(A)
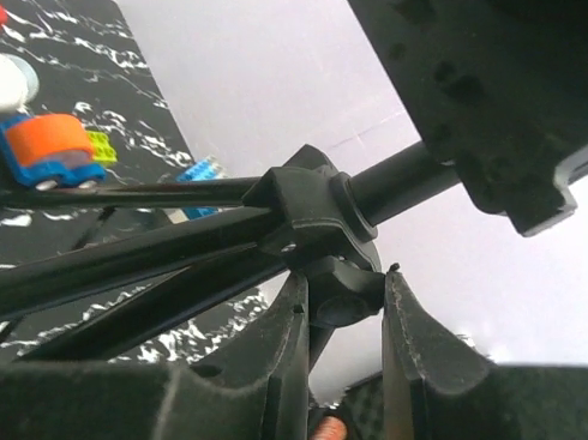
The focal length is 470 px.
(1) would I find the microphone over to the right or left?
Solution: Left
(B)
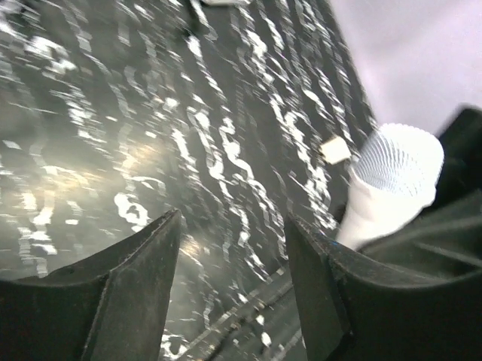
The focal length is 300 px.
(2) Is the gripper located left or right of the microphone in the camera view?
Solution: Left
